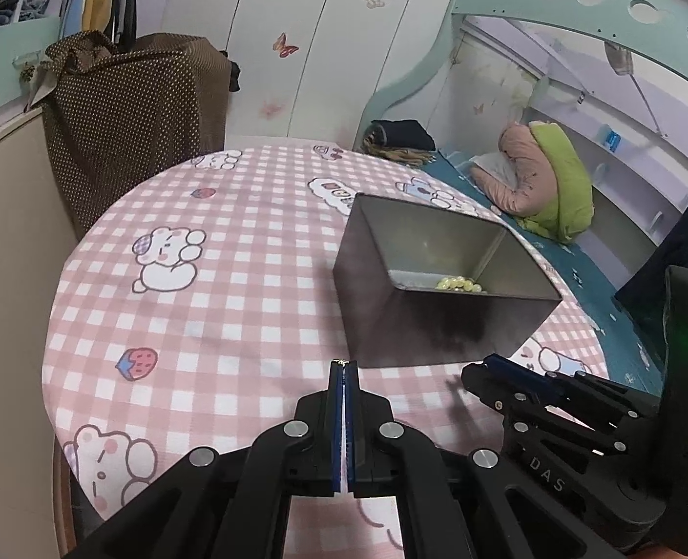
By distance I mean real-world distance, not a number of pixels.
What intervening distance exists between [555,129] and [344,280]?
172.9 centimetres

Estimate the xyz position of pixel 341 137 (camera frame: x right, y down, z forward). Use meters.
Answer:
(-0.014, -0.794, 1.565)

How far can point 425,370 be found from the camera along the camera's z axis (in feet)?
0.622

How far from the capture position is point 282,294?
0.209 meters

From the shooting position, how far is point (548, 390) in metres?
0.141

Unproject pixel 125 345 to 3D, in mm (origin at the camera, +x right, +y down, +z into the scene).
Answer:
(-132, 38, 144)

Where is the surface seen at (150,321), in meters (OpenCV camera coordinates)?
(-0.123, 0.025, 0.162)

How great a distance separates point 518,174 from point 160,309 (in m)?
1.622

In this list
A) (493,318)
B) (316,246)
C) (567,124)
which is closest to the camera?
(493,318)

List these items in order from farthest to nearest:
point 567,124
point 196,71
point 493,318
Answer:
point 567,124 > point 196,71 > point 493,318

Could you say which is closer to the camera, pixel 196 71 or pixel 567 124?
pixel 196 71

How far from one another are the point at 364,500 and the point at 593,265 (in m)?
1.882

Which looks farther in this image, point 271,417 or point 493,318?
point 493,318

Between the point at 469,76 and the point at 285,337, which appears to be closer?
the point at 285,337

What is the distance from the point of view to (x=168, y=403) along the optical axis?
0.425ft

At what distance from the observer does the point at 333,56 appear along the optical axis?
3.992ft

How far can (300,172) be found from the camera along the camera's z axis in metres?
0.371

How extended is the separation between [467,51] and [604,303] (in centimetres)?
155.7

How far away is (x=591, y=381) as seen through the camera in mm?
132

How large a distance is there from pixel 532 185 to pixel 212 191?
1455 mm

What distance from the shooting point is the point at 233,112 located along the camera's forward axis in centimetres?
127.8

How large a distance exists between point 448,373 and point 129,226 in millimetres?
292

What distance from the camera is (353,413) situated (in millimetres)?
88
